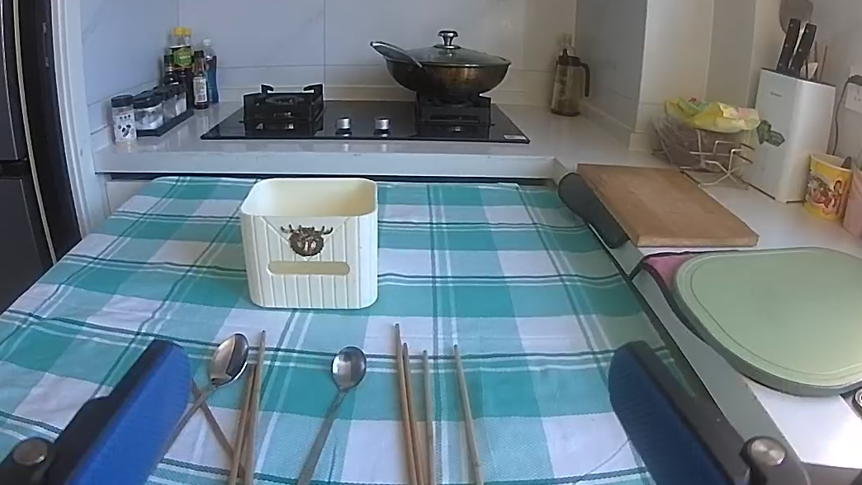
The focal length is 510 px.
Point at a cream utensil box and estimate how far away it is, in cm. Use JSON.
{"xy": [307, 230], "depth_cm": 56.1}
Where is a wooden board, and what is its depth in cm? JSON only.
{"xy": [660, 207], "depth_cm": 70.6}
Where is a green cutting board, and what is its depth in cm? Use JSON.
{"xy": [802, 320], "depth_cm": 41.7}
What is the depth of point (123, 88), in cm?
113.1
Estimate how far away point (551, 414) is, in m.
0.43
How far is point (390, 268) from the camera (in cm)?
70.1
